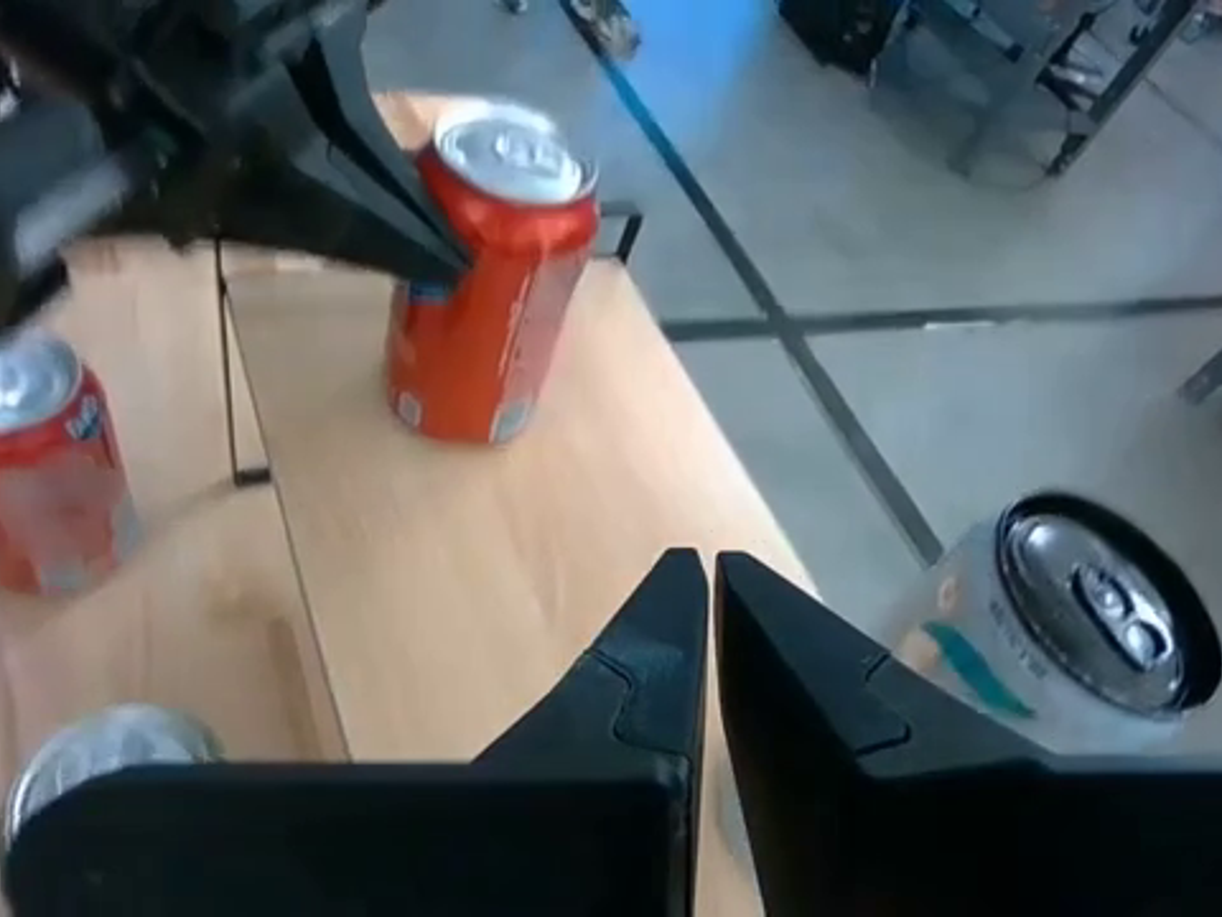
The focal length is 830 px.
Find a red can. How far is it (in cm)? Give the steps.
Location: (474, 334)
Edge pixels: (461, 440), (525, 107)
Span in pixels = sqrt((525 - 461)^2 + (440 - 107)^2) = 339 px
Actual span ≈ 12.7 cm
Depth = focal length * actual span / span in pixels = 830 * 12.7 / 339 = 31.1 cm
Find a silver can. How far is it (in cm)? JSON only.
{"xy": [1062, 635], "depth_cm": 16.5}
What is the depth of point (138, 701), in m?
0.376
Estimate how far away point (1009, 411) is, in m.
2.214
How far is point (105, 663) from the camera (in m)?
0.382
